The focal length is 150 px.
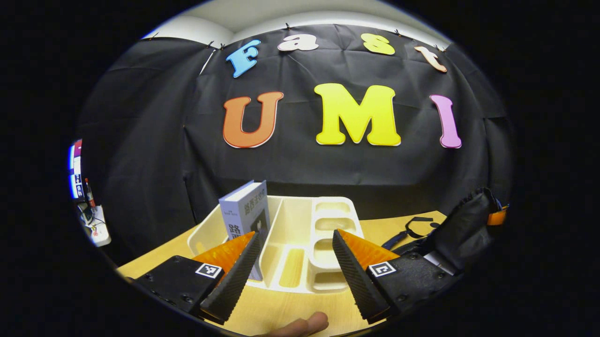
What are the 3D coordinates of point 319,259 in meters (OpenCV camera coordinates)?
(0.036, 0.175, 0.213)

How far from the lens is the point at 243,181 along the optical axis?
0.61 m

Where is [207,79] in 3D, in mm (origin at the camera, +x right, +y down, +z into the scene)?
(-540, -610, 586)

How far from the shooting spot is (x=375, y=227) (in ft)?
1.53

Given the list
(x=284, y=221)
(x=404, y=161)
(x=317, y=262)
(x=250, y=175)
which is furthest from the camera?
(x=250, y=175)

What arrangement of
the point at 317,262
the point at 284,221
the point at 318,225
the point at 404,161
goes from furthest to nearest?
1. the point at 404,161
2. the point at 284,221
3. the point at 318,225
4. the point at 317,262

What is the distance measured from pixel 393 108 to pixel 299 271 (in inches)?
28.19

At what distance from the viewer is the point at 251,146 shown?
59.6 cm

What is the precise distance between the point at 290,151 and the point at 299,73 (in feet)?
1.37

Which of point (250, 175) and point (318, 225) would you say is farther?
point (250, 175)

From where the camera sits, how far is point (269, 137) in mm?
583

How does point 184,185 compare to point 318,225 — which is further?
point 184,185

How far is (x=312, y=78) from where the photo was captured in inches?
20.70

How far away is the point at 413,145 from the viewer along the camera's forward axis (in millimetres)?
452

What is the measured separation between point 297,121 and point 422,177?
57.7cm

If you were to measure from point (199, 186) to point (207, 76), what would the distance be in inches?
29.12

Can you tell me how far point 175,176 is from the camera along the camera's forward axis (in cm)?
56.4

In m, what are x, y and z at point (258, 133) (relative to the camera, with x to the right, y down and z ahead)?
(-0.166, -0.175, 0.587)

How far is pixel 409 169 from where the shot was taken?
468mm

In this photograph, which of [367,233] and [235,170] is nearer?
[367,233]

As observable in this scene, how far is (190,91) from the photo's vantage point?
0.58m

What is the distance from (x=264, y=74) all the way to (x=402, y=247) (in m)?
0.94

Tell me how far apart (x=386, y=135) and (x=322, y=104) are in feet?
0.97
